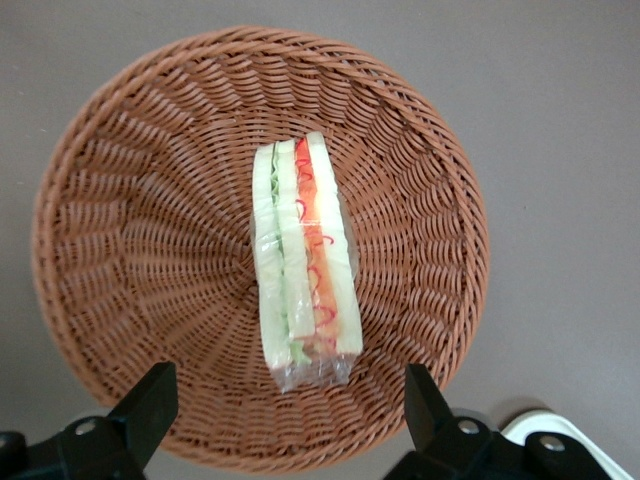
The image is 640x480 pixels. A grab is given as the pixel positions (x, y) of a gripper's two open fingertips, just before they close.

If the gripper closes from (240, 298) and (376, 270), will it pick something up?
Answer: Yes

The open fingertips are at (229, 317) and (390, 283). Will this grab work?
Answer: Yes

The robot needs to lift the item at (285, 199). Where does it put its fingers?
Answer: [[236, 292], [377, 274]]

